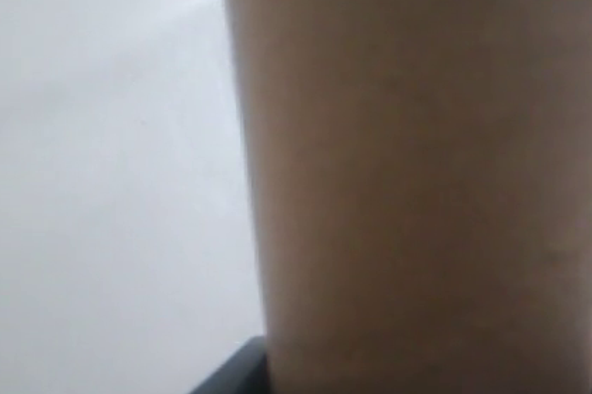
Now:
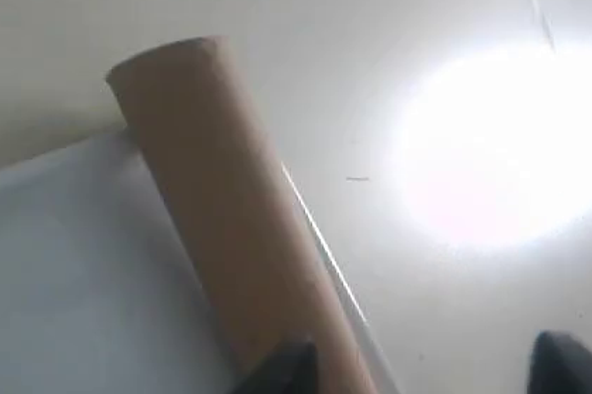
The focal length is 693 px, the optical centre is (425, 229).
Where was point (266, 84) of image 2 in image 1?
out of view
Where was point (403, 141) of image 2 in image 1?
out of view
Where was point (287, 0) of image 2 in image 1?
out of view
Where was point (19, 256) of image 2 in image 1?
out of view
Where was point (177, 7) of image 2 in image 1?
out of view
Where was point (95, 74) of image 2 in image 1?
out of view
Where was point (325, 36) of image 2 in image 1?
out of view
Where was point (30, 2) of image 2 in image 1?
out of view
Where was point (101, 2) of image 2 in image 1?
out of view
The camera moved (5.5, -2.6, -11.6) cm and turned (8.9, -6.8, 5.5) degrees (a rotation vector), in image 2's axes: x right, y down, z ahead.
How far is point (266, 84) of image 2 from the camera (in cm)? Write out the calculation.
In image 1: out of view, so can't triangulate
Estimated depth ≈ 39.1 cm
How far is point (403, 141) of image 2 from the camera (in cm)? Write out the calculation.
In image 1: out of view, so can't triangulate
Estimated depth ≈ 49.6 cm
